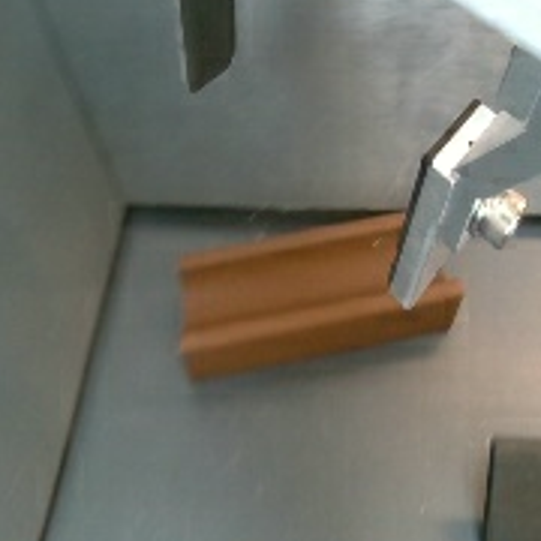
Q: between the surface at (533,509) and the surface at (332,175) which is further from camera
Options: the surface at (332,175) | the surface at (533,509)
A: the surface at (332,175)
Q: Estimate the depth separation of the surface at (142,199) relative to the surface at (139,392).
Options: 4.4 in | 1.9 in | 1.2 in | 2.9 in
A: 1.9 in
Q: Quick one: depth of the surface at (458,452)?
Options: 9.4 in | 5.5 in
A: 9.4 in
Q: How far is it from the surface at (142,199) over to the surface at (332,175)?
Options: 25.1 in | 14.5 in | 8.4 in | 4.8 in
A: 4.8 in
